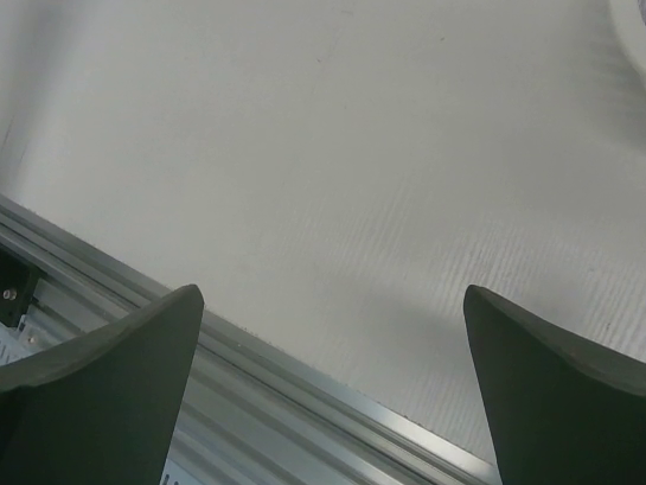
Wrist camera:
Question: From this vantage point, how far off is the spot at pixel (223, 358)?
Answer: 38.5 cm

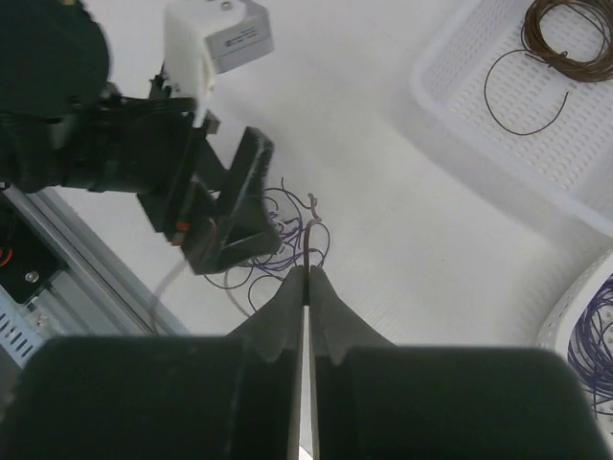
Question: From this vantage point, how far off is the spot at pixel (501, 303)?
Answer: 42.1 cm

